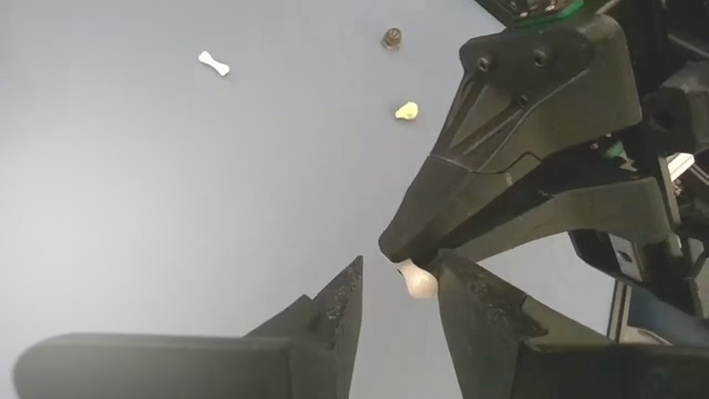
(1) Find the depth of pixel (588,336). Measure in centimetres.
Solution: 5.9 cm
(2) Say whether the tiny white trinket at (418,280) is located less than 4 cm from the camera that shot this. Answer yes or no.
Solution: no
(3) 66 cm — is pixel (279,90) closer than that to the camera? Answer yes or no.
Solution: yes
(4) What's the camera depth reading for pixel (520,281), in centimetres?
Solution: 33.2 cm
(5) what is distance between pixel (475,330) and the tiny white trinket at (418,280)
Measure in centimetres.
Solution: 3.0 cm
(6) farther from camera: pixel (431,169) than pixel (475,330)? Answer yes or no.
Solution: yes
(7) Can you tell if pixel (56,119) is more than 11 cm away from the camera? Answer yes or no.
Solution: yes
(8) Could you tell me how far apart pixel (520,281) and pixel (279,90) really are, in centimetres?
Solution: 27.8 cm
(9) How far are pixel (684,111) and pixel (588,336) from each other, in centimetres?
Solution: 7.6 cm
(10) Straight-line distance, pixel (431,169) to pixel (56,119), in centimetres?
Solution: 25.8 cm
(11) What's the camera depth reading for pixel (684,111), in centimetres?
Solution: 9.4 cm
